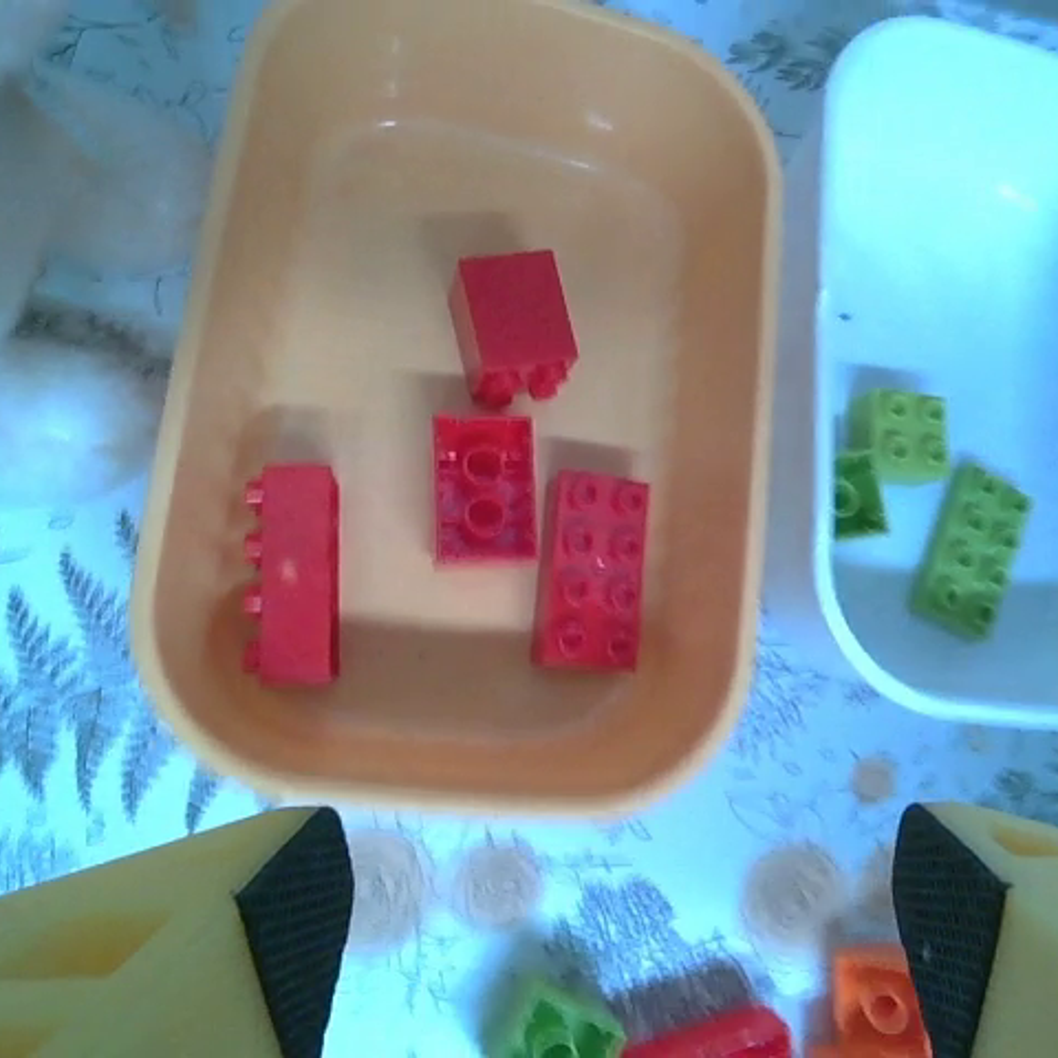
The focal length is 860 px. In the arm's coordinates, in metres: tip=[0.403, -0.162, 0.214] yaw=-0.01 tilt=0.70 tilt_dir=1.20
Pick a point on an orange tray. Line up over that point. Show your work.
Orange tray: at (223, 285)
Spot straight below the gripper: (456, 757)
Error right in the picture ≈ -0.069 m
Error up in the picture ≈ 0.130 m
Picture right, in the arm's axes = (cos(yaw), sin(yaw)) = (cos(-0.01), sin(-0.01)) = (1.000, -0.010)
Picture up, in the arm's axes = (-sin(yaw), cos(yaw)) = (0.010, 1.000)
Move = error right · picture right + error up · picture up = -0.069 · (1.000, -0.010) + 0.130 · (0.010, 1.000) = (-0.068, 0.131) m
Goal = tip + move = (0.403, -0.162) + (-0.068, 0.131) = (0.335, -0.031) m
Distance to move = √((-0.068)² + 0.131²) = 0.148 m
Lined up to begin with (within 0.02 m)? 0.148 ≥ 0.02, so no
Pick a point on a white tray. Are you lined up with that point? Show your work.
White tray: at (1017, 243)
Spot straight below the gripper: (456, 757)
Error right in the picture ≈ 0.240 m
Error up in the picture ≈ 0.207 m
Picture right, in the arm's axes = (cos(yaw), sin(yaw)) = (cos(-0.01), sin(-0.01)) = (1.000, -0.010)
Picture up, in the arm's axes = (-sin(yaw), cos(yaw)) = (0.010, 1.000)
Move = error right · picture right + error up · picture up = 0.240 · (1.000, -0.010) + 0.207 · (0.010, 1.000) = (0.242, 0.205) m
Goal = tip + move = (0.403, -0.162) + (0.242, 0.205) = (0.645, 0.043) m
Distance to move = √(0.242² + 0.205²) = 0.317 m
Lined up (within 0.02 m)? 0.317 ≥ 0.02, so no
